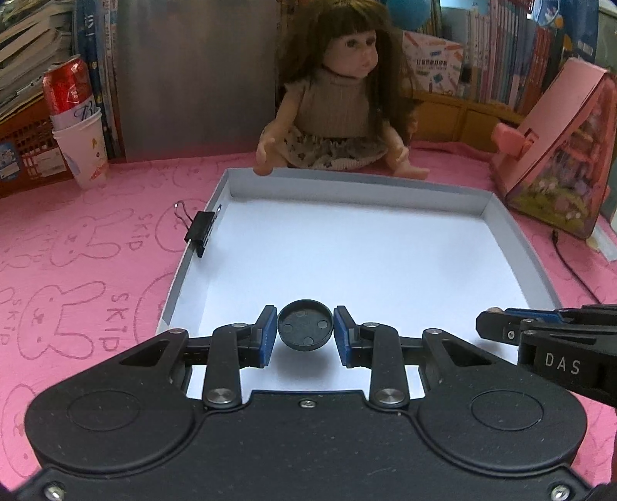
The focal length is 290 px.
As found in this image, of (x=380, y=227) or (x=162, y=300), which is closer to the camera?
(x=162, y=300)

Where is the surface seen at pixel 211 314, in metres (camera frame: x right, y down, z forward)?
(-0.068, 0.050, 0.191)

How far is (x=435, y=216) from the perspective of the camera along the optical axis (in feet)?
0.960

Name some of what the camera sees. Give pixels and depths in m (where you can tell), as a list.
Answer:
- black binder clip (201, 227): 0.210 m
- white tray (363, 184): 0.285 m
- pink triangular toy house (563, 147)
- red can (68, 88)
- round black cap (305, 325): 0.156 m
- doll (339, 104): 0.312 m

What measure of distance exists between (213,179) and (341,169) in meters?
0.155

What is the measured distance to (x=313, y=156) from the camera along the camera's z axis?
1.152ft

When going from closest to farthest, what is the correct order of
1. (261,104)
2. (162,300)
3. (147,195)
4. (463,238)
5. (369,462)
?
(369,462) < (162,300) < (463,238) < (147,195) < (261,104)

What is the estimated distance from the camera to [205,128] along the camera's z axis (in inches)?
14.35

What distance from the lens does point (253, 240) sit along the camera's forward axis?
249 mm

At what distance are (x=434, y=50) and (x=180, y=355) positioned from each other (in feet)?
1.592

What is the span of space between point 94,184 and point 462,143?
0.586 meters

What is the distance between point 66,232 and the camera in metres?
0.244

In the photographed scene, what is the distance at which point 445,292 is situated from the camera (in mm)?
221

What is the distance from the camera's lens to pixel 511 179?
0.312 m

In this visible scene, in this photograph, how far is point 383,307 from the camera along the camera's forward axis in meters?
0.209

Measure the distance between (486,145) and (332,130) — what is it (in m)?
0.319

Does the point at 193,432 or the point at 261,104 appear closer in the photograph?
the point at 193,432

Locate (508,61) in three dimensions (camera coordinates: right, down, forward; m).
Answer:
(0.391, -0.354, 0.370)
